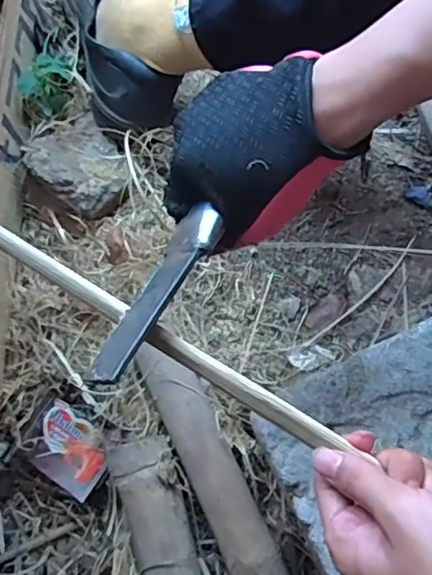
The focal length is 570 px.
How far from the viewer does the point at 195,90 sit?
64.7cm

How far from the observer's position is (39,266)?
0.36 metres

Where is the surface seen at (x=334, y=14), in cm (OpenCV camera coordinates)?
(9.0, -20.6, 42.6)

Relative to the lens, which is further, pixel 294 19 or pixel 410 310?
pixel 410 310

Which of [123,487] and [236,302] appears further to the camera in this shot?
[236,302]

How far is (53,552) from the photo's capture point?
56.6 cm

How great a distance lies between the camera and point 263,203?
0.34 m

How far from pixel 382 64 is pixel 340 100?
2.9 centimetres

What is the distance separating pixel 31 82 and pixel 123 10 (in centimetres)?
11.9

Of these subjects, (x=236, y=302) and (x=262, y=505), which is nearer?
(x=262, y=505)

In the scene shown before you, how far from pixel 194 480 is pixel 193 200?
289 millimetres

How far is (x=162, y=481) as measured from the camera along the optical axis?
0.52m

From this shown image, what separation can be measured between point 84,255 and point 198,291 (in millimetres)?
119

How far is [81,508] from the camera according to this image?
56.6 cm

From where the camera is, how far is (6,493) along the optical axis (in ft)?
1.94

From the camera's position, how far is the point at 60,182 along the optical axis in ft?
1.88

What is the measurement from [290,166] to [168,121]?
304 millimetres

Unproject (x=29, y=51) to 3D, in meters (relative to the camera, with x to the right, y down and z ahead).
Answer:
(-0.195, -0.248, 0.613)

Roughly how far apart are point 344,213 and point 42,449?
387 millimetres

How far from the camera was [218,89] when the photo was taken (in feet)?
1.18

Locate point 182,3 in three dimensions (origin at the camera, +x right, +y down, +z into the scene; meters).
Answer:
(-0.030, -0.259, 0.524)

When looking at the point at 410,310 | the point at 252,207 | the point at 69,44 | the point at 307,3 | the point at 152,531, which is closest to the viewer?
the point at 252,207

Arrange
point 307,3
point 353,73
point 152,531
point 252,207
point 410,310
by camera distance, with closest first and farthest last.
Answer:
point 353,73, point 252,207, point 307,3, point 152,531, point 410,310
